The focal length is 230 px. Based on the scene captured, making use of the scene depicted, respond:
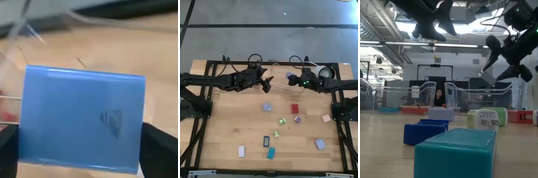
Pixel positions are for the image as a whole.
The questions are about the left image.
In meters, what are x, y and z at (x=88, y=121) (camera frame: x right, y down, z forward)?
(-0.001, 0.014, 0.104)

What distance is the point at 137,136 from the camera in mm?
105

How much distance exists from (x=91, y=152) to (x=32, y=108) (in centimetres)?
3.2

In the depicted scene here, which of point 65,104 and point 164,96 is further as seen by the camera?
point 164,96

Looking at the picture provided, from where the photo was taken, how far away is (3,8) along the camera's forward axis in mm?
2293

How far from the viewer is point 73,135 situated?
0.103m

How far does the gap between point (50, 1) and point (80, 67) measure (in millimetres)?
1802

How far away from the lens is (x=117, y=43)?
0.994 ft

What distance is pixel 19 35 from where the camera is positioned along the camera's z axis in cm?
40.8

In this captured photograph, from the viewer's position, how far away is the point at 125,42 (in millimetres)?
297

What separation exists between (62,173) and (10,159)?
0.635 ft

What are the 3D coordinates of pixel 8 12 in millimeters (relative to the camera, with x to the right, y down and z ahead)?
(-791, -748, 2218)

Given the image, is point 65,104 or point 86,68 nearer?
point 65,104

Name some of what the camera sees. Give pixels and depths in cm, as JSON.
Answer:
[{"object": "lilac block", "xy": [81, 122], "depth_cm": 10.3}]

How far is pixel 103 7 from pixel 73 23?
5.3 cm

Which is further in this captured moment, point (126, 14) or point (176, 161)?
point (126, 14)

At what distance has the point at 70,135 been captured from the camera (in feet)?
0.337

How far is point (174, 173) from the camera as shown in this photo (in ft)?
0.259
